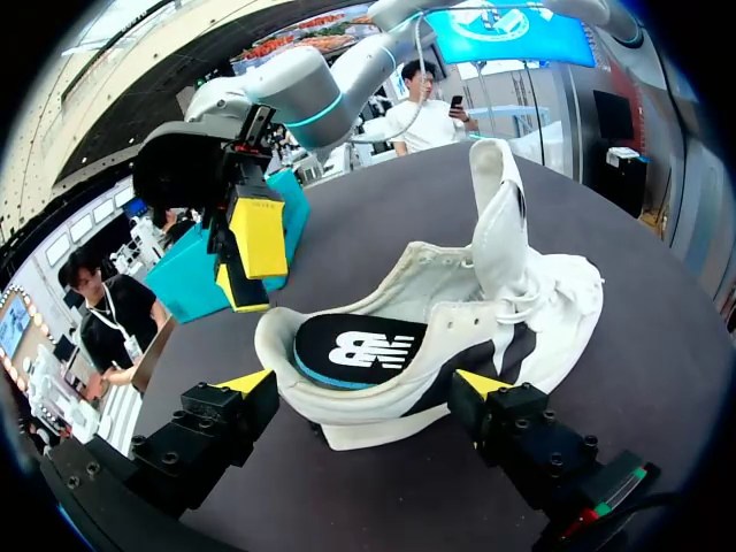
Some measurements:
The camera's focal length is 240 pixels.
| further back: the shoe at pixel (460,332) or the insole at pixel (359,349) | insole |
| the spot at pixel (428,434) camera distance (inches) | 6.3 |
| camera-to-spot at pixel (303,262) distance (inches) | 17.0 |
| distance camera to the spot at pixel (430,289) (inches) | 6.6 |
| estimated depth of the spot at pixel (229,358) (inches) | 11.7 |
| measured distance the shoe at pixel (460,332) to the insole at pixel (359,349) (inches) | 2.4 |
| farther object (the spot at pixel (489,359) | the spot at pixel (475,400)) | spot at pixel (489,359) |
